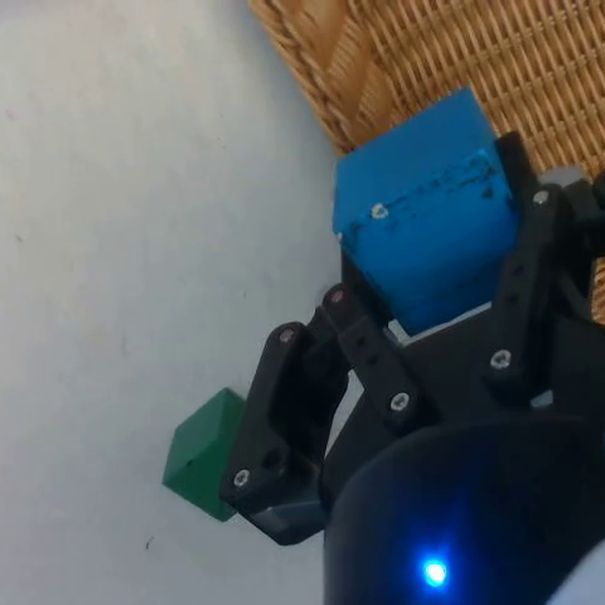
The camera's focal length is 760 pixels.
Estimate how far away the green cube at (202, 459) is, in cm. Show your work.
Real size ~ 6.4 cm
Edge pixels: (198, 507), (207, 402)
Apparent size = sqrt((207 - 198)**2 + (507 - 402)**2) = 105 px
Depth = focal length * real size / apparent size = 760 * 6.4 / 105 = 46.3 cm
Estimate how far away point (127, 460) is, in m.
0.512
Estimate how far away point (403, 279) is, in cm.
19.7
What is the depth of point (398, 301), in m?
0.202
